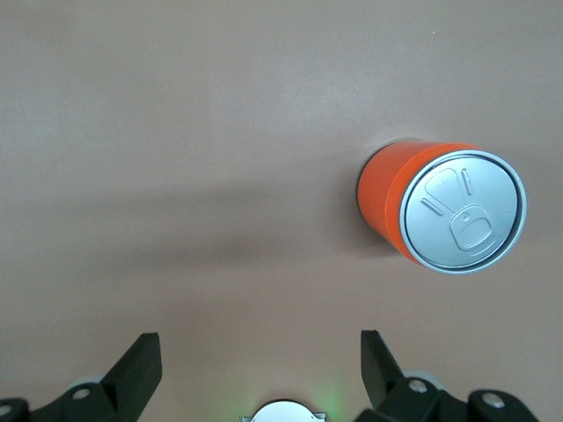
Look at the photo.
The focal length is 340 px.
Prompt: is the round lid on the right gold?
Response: no, it's silver

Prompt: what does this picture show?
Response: an orange can with a silver top sits on a plain greyish-beige surface, with two dark gripper fingers poking in at the bottom.

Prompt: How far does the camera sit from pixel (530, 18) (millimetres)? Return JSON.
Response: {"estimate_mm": 566}

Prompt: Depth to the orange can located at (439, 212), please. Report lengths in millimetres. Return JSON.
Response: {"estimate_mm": 435}

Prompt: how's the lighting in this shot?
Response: soft and a bit dim, with blurry shadows

